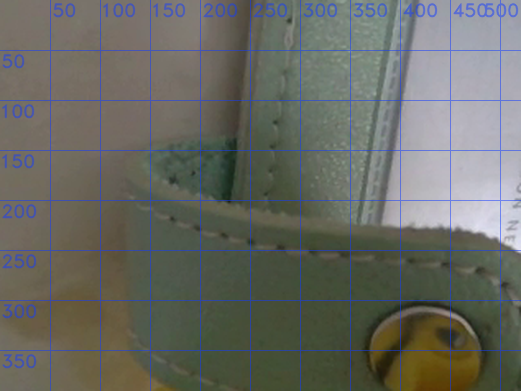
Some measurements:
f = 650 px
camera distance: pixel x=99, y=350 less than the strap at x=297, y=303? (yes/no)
No.
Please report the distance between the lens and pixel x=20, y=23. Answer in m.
Approx. 0.065 m.
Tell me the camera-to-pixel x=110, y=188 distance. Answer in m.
Approx. 0.076 m.
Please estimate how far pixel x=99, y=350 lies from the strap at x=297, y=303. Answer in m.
Approx. 0.039 m.
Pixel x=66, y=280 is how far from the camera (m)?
Approx. 0.080 m.
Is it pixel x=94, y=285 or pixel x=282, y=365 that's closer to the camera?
Pixel x=282, y=365.
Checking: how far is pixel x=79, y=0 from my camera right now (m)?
Approx. 0.066 m.
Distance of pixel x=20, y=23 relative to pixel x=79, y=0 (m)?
Approx. 0.006 m.
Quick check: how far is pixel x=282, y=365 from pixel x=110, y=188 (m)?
Approx. 0.030 m.
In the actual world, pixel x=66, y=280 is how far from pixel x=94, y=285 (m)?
Approx. 0.003 m.
